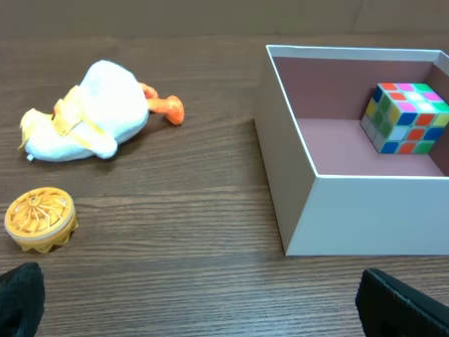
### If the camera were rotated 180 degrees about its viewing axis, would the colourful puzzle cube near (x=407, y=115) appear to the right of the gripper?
No

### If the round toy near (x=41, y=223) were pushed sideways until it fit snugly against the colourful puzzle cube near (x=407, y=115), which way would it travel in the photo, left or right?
Right

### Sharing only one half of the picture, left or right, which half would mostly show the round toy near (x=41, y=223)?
Left

